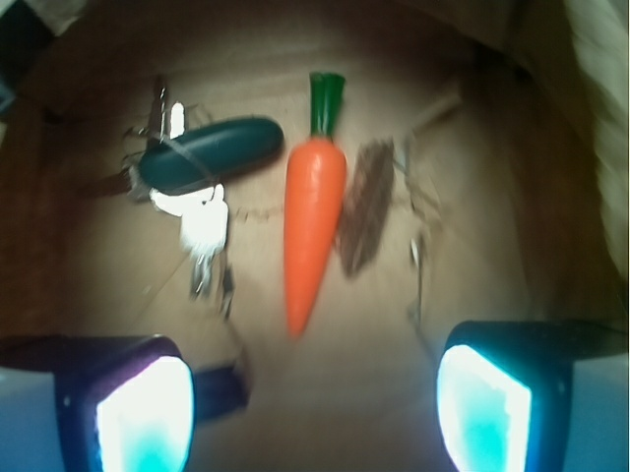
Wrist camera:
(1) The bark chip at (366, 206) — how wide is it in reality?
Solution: Approximately 24 mm.
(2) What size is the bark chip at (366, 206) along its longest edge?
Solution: Approximately 76 mm.
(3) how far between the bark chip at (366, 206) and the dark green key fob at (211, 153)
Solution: Approximately 85 mm.
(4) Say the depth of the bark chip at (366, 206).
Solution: Approximately 174 mm.
